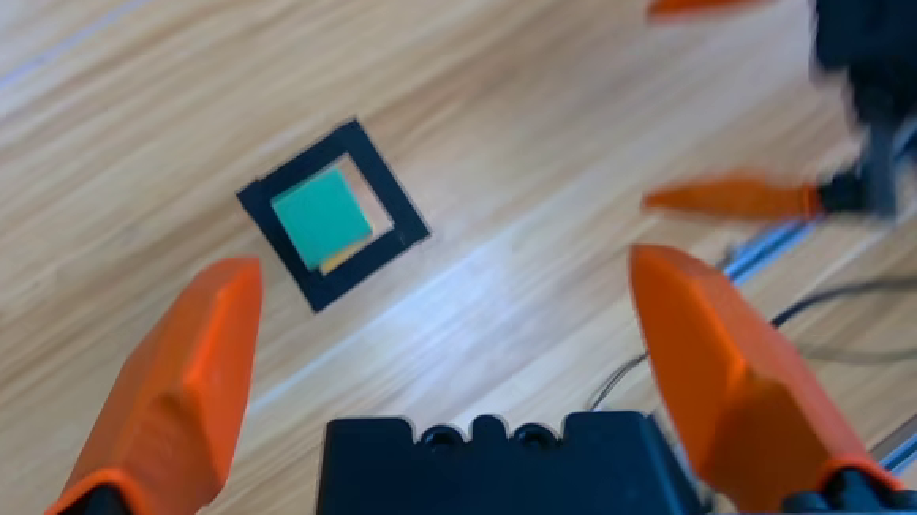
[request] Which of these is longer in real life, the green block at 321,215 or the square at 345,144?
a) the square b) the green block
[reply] a) the square
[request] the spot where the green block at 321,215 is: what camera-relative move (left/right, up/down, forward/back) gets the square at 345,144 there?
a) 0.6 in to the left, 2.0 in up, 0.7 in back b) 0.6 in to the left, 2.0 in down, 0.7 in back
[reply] b) 0.6 in to the left, 2.0 in down, 0.7 in back
